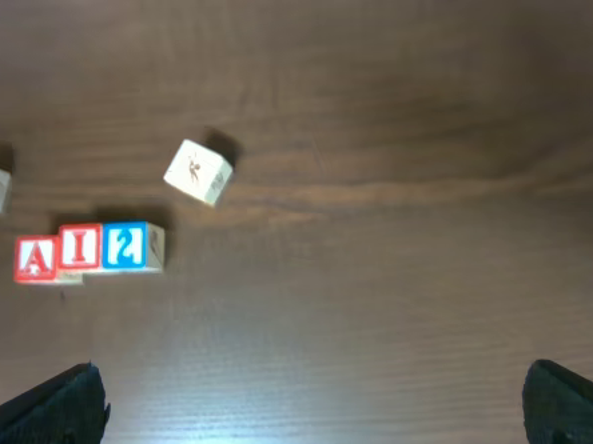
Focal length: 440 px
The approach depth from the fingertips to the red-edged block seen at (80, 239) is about 7.2 in.
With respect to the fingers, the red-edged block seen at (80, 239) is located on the left.
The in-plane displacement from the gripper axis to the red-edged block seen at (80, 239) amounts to 5.8 in to the left and 1.8 in down.
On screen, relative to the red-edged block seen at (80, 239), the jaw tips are lower.
